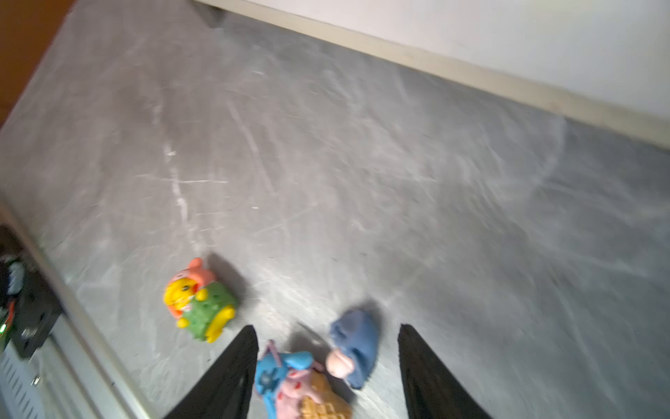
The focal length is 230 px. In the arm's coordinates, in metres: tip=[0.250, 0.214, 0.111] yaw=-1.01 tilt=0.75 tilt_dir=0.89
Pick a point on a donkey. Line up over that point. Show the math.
Donkey: at (354, 348)
Where the gripper would land: (364, 302)
Error right in the image: about -0.003 m
Error up in the image: about -0.023 m
Image right, in the arm's axes = (cos(yaw), sin(yaw)) = (cos(-1.01), sin(-1.01)) = (0.532, -0.847)
Image up, in the arm's axes = (-sin(yaw), cos(yaw)) = (0.847, 0.532)
Move = error right * image right + error up * image up = -0.003 * (0.532, -0.847) + (-0.023) * (0.847, 0.532) = (-0.021, -0.010) m
Target = tip + move = (0.250, 0.214) + (-0.021, -0.010) = (0.229, 0.204) m
Distance to move = sqrt((-0.021)^2 + (-0.010)^2) = 0.023 m
Lined up before moving (within 0.02 m)? 0.023 >= 0.02, so no
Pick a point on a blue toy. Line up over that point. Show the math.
Blue toy: at (286, 377)
Where the gripper would land: (364, 302)
Error right in the image: about -0.052 m
Error up in the image: about -0.045 m
Image right, in the arm's axes = (cos(yaw), sin(yaw)) = (cos(-1.01), sin(-1.01)) = (0.532, -0.847)
Image up, in the arm's axes = (-sin(yaw), cos(yaw)) = (0.847, 0.532)
Move = error right * image right + error up * image up = -0.052 * (0.532, -0.847) + (-0.045) * (0.847, 0.532) = (-0.066, 0.020) m
Target = tip + move = (0.250, 0.214) + (-0.066, 0.020) = (0.184, 0.234) m
Distance to move = sqrt((-0.066)^2 + 0.020^2) = 0.069 m
Lined up before moving (within 0.02 m)? 0.069 >= 0.02, so no
